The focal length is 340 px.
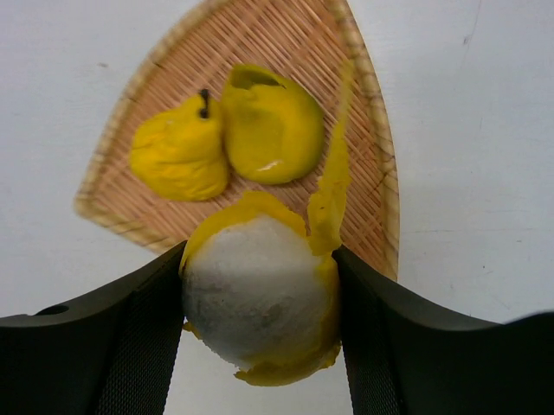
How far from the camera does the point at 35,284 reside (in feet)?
0.994

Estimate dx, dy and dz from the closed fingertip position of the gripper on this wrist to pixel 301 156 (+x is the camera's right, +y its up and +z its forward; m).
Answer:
(0.021, 0.050, 0.050)

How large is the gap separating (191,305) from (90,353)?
0.048 meters

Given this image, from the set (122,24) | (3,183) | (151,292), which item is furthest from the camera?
(3,183)

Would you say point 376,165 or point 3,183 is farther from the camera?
point 3,183

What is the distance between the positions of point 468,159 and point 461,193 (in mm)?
25

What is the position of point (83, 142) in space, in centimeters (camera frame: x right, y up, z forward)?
(-15.5, 5.7, 26.9)

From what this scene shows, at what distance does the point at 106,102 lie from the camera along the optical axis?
0.854 ft

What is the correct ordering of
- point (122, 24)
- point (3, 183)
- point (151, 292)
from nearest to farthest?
point (151, 292), point (122, 24), point (3, 183)

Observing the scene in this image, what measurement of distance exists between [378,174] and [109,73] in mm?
212

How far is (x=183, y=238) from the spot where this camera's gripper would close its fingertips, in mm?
121

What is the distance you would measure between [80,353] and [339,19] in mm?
212

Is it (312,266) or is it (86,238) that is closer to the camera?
(312,266)

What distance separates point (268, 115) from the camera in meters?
0.189

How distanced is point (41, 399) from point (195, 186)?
159mm

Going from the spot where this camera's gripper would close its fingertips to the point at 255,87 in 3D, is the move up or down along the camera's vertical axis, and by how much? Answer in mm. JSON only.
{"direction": "up", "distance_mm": 88}

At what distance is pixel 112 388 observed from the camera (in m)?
0.078

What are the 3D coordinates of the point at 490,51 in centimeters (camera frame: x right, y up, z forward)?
(14.3, 10.8, 22.5)

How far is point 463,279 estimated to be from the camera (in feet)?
0.853

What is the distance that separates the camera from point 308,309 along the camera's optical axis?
0.111 metres

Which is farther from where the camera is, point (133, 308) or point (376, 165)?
point (376, 165)

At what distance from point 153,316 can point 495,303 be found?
26.5 centimetres

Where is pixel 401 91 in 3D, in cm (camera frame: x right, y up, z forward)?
(8.7, 8.5, 23.6)

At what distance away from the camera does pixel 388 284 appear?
0.098 m

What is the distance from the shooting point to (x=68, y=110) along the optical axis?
0.265 m

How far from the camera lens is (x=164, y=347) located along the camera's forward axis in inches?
4.41

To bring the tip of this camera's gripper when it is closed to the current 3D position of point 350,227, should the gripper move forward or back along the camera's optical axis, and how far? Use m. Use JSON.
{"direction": "forward", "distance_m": 0.080}
